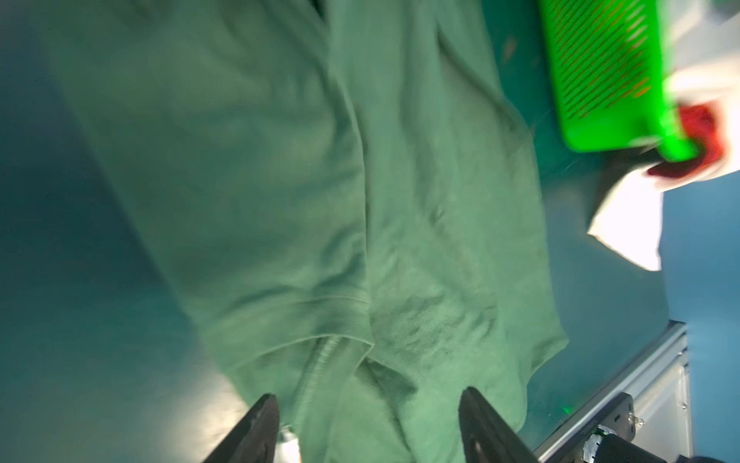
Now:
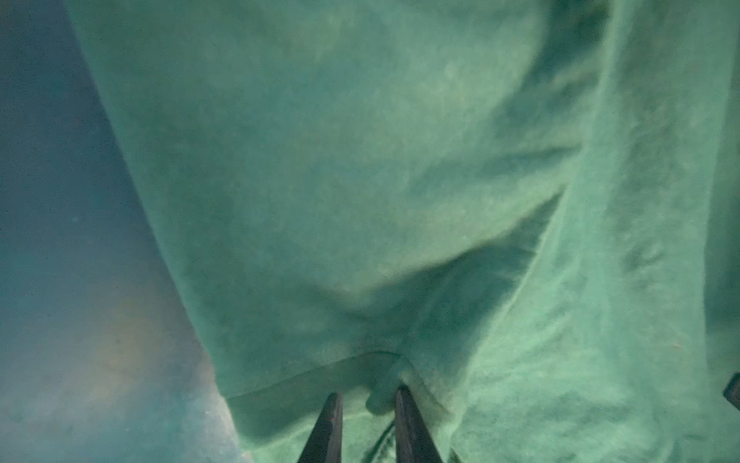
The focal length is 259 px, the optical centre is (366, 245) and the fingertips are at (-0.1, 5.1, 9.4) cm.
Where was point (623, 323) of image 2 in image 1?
[438, 254]
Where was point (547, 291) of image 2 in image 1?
[381, 241]
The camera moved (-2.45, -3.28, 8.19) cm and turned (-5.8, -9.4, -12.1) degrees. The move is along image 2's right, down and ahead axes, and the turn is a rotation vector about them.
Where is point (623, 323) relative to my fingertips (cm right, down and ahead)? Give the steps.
Match in image 1: (438, 254)
Lens distortion: small
Without the rotation = (438, 254) rotated by (5.8, 9.4, 12.1) degrees = (485, 248)
Parallax in x = 485 - 623 = -138 px
Pixels from centre = 485 - 366 = 119 px
Depth = (focal length · move right - pixels from centre · move ahead) / parallax = (259 · (-2.45) - 119 · 8.19) / (-138) = (-634.55 - 974.61) / (-138) = -1609.16 / (-138) = 11.7 cm
Right of the camera ≈ 11.6 cm
Down from the camera ≈ 3.3 cm
From the fingertips = (right, down, depth) - fingertips = (11.6, 3.3, 11.7) - (-0.1, 5.1, 9.4) = (11.7, -1.8, 2.3) cm
Between the fingers? no
